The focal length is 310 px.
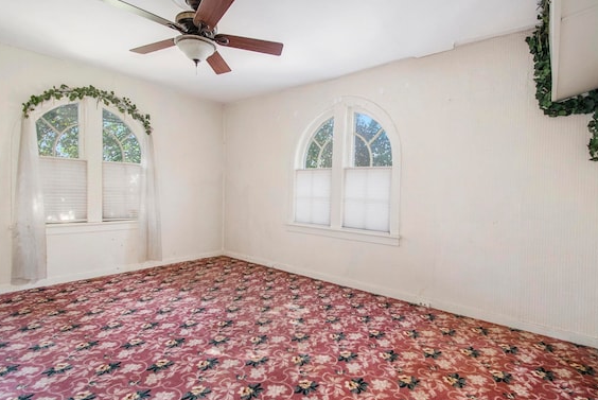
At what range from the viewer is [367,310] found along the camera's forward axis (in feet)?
11.2

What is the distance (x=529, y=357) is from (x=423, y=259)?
4.32 feet

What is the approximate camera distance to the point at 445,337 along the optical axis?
9.23 ft

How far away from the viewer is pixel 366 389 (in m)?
2.02

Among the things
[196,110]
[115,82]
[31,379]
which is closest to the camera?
[31,379]

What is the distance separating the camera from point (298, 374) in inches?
85.6

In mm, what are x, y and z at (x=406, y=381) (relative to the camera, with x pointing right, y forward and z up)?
(739, 2133, -1253)

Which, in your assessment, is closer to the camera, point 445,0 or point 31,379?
point 31,379

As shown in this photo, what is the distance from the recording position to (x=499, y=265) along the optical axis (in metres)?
3.18

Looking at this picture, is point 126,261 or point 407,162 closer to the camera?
point 407,162

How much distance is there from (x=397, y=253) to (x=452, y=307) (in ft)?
2.67

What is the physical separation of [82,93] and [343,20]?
3.46m

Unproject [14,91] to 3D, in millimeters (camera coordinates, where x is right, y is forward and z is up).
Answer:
(-3382, 3631, 1280)

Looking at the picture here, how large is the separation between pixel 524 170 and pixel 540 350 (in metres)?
1.61

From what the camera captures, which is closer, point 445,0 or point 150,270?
point 445,0

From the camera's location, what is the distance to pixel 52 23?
3065 mm

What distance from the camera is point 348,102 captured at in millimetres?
4293

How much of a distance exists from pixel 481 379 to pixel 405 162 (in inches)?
92.4

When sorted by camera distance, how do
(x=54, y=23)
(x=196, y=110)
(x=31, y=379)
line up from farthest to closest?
(x=196, y=110) > (x=54, y=23) > (x=31, y=379)

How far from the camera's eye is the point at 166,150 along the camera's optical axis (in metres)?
5.08

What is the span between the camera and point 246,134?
5557 mm

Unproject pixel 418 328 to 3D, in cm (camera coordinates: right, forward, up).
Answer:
(114, 299, -124)

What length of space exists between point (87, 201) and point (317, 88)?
3.61 metres
